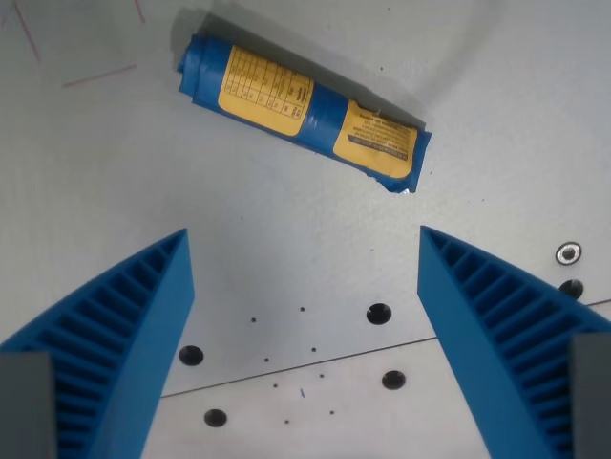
camera depth of the point at 542,36:
333 mm
viewer distance to the point at 216,142:
353 mm
dist the point at 199,142 to the point at 289,182:
61 mm
the point at 150,128 range from camera:
348 mm
Distance (the point at 216,142, the point at 474,85):
158 mm
the point at 199,142 camera range:
352 mm
the point at 150,128 ↔ the point at 351,268 distance:
158 mm
